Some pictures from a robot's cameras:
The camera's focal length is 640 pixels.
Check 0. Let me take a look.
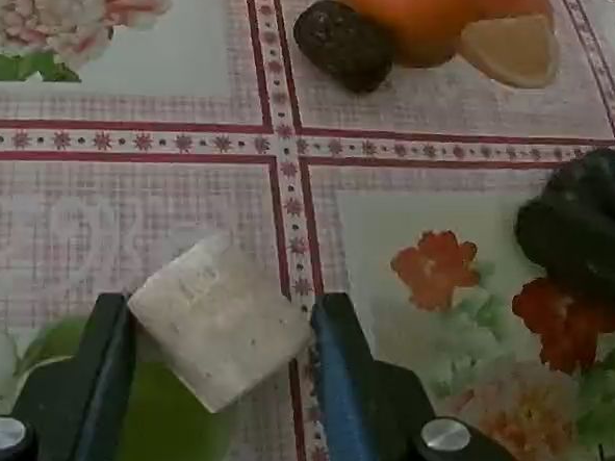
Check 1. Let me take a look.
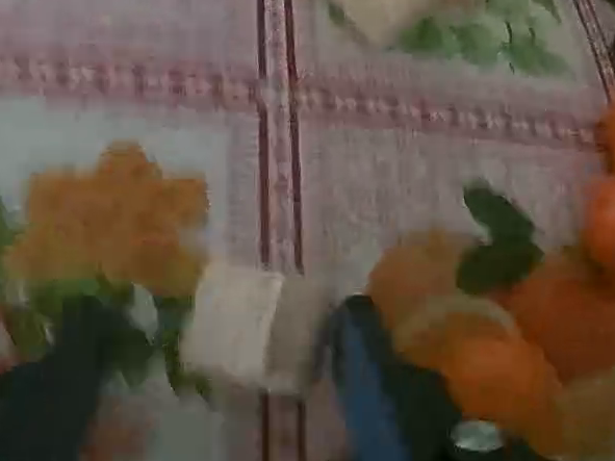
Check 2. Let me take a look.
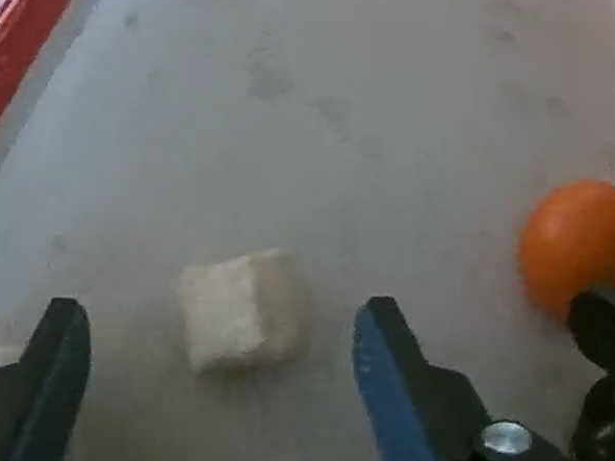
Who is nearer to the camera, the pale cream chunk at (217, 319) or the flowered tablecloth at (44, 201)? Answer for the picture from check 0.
pale cream chunk
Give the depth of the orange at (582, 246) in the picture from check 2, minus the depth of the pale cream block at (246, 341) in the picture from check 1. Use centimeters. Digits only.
2.9
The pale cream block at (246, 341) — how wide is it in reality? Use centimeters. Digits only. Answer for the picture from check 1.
2.4
